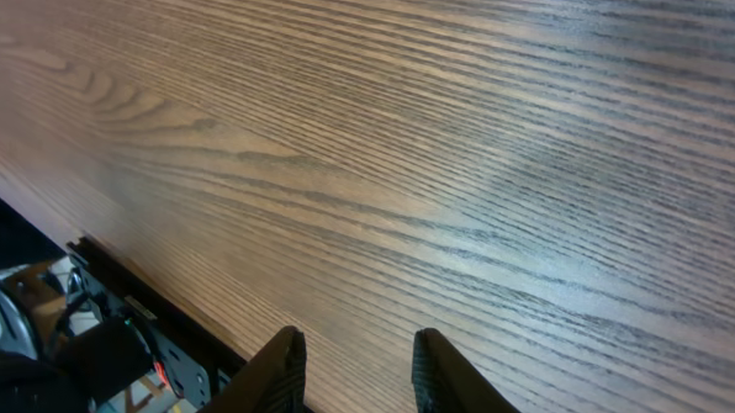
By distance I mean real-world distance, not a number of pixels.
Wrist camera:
How much is the distance from point (x=148, y=296) to point (x=569, y=210)? Reply in plain English.

About 383 mm.

How far is point (x=543, y=154) from where the picture was taken? Reply in plain English.

Roughly 148 mm.

How far away does point (x=98, y=134) sit from the point where this was shot? Reply in plain English.

Maybe 337 mm.

Work out how far point (x=569, y=210) is from the camera's viewpoint. Reply in plain English.

Approximately 151 mm.

Please verify whether the lens is less than 200 mm from point (x=148, y=296). (Y/N)

N

